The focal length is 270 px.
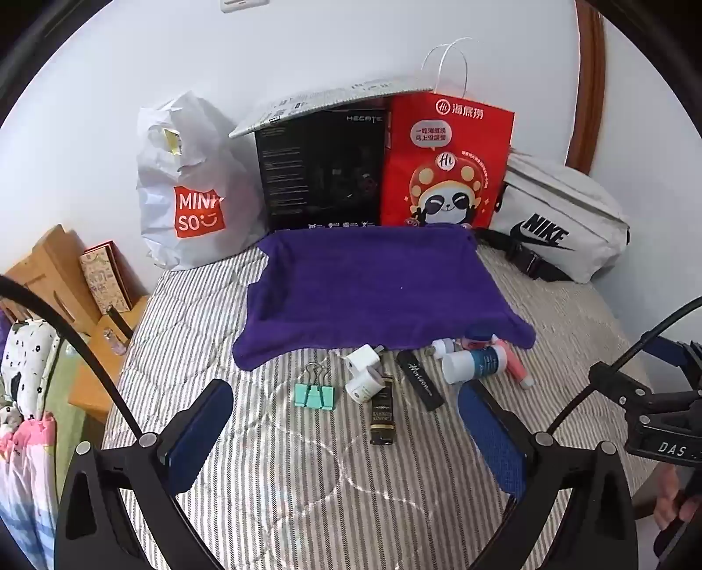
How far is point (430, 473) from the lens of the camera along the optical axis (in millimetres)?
219

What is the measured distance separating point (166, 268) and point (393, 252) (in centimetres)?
42.7

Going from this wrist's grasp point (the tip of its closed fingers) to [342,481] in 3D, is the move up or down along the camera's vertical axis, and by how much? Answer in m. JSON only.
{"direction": "down", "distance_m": 0.134}

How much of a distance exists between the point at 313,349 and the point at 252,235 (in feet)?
0.87

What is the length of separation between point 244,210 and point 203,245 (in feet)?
0.30

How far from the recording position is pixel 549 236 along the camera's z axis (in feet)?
1.32

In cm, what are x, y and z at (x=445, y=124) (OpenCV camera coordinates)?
(15.9, -29.1, 34.3)

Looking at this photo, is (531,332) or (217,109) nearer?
(531,332)

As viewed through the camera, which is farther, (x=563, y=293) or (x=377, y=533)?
(x=563, y=293)

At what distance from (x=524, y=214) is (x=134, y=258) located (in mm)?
951

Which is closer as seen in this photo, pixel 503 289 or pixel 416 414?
pixel 416 414

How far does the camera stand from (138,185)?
1.021 ft

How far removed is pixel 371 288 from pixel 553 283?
0.37 metres

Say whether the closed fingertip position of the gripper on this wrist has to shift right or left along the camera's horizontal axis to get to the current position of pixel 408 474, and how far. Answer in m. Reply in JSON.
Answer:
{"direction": "right", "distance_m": 0.061}

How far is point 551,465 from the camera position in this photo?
0.164 feet

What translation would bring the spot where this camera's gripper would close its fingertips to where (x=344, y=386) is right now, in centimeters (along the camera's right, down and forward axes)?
(-0.2, 5.7, 16.3)

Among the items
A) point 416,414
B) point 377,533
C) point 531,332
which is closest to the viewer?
point 377,533

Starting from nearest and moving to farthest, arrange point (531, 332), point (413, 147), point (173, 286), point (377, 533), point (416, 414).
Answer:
point (377, 533)
point (416, 414)
point (531, 332)
point (413, 147)
point (173, 286)

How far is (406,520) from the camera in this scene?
0.611 feet

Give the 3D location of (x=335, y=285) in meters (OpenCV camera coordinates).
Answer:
(-0.016, -0.028, 0.397)

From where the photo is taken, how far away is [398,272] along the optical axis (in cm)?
41.6

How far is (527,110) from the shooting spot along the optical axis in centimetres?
37.3

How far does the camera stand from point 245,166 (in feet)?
1.30

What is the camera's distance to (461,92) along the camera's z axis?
0.36m

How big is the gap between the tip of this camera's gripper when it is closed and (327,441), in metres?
0.16

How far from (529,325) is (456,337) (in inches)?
4.54

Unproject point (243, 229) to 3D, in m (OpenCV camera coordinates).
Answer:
(-0.180, -0.131, 0.434)
